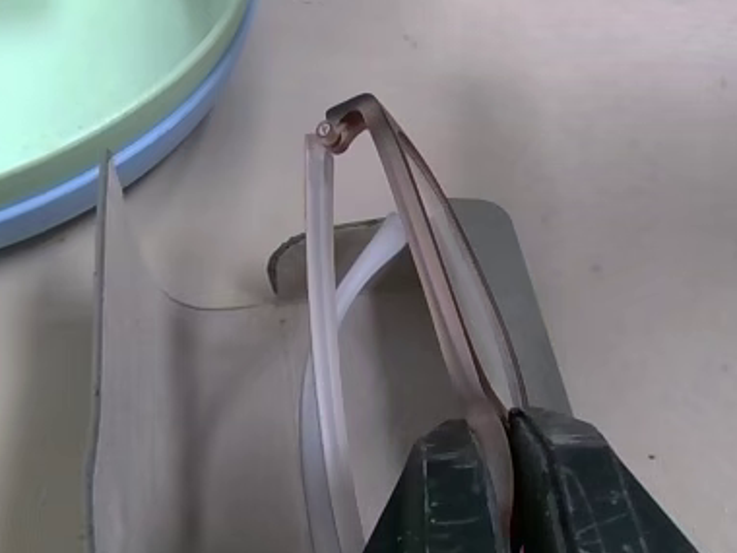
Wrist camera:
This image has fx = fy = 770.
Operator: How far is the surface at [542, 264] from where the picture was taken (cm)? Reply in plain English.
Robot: The surface at [542, 264] is at a depth of 19.9 cm.
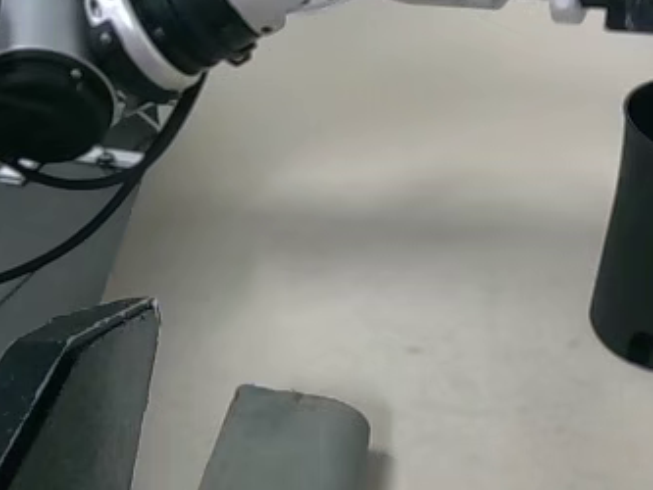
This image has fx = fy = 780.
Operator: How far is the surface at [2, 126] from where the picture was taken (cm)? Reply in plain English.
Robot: The surface at [2, 126] is at a depth of 33.5 cm.
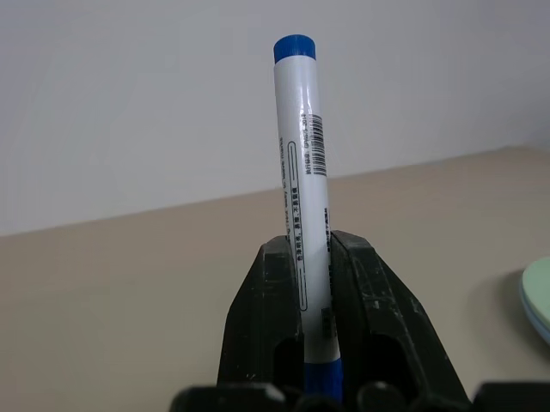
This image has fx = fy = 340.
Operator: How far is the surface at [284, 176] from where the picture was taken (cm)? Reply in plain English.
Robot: The surface at [284, 176] is at a depth of 9.7 cm.
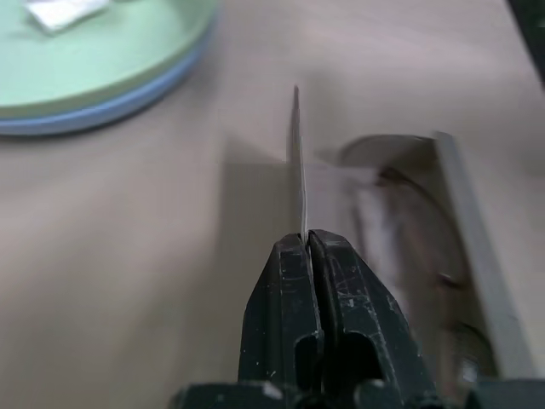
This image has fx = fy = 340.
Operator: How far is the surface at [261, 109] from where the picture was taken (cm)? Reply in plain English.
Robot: The surface at [261, 109] is at a depth of 20.2 cm.
